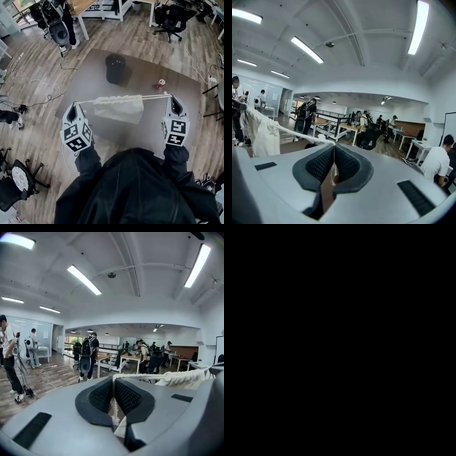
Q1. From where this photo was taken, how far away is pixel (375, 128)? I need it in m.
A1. 1.69m

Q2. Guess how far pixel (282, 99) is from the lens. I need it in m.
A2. 4.65m

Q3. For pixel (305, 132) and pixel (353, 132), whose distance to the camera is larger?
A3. Pixel (353, 132)

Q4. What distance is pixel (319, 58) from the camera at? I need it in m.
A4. 1.56m

